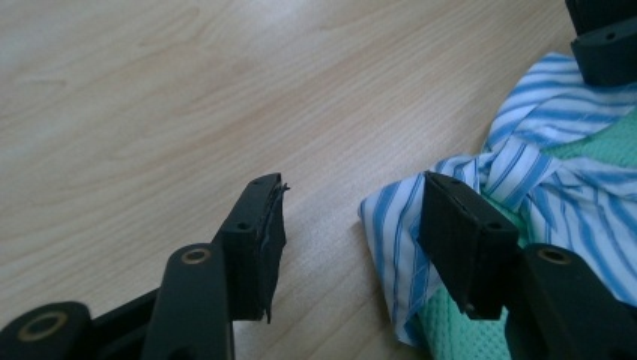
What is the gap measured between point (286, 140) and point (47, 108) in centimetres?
11.1

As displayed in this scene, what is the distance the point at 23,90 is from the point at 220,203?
0.111 meters

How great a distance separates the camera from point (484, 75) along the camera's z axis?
0.532 feet

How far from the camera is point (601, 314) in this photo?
51 mm

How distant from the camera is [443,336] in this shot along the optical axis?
10.0cm

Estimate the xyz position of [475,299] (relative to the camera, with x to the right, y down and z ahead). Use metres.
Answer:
(0.034, 0.026, 0.071)

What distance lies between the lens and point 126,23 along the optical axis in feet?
0.550

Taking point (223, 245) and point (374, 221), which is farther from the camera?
point (374, 221)

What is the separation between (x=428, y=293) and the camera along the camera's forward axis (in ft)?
0.309

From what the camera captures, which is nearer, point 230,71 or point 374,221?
point 374,221

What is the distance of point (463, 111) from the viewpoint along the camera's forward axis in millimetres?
154

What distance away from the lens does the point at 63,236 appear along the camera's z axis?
0.415 ft

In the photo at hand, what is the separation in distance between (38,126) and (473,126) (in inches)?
7.76

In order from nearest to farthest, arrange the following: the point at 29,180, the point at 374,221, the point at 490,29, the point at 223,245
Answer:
the point at 223,245 → the point at 374,221 → the point at 29,180 → the point at 490,29

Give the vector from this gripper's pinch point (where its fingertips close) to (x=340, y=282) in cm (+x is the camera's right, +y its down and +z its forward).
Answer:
(-0.1, 3.1, 1.0)

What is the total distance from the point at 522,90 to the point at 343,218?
0.095m

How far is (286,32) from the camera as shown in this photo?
0.169m

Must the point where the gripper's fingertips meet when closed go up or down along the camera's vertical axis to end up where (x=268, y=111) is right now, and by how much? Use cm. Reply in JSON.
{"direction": "up", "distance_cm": 3.9}

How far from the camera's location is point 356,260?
0.415 feet

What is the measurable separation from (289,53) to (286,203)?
79mm

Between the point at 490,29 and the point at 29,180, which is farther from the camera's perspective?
the point at 490,29

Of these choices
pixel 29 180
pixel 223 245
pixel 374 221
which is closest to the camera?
pixel 223 245

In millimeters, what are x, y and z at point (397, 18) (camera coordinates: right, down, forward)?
(42, -87, 175)

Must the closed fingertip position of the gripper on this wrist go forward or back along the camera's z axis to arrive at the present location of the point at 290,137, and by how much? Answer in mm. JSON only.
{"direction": "forward", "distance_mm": 32}

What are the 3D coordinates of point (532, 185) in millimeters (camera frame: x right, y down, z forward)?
(77, 2, 117)

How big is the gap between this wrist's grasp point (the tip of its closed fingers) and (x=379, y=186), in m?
0.030

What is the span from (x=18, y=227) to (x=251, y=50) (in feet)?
0.408
